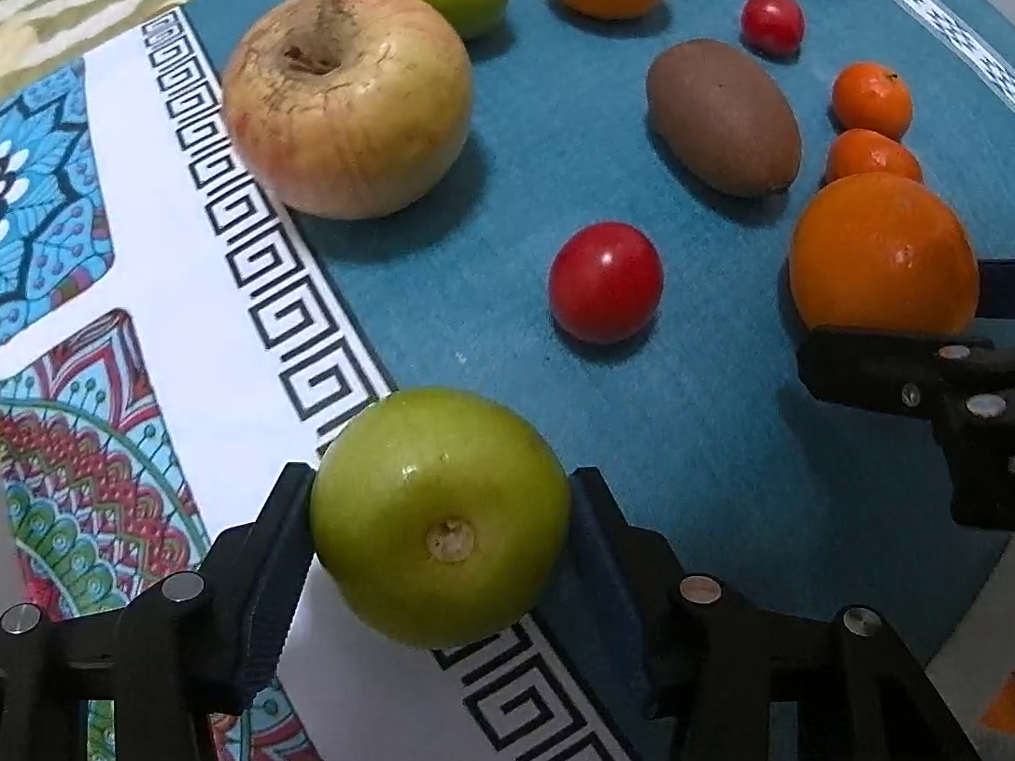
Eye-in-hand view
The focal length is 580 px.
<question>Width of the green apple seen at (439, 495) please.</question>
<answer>~4.5 cm</answer>
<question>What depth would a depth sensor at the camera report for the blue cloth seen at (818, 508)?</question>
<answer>~12.7 cm</answer>
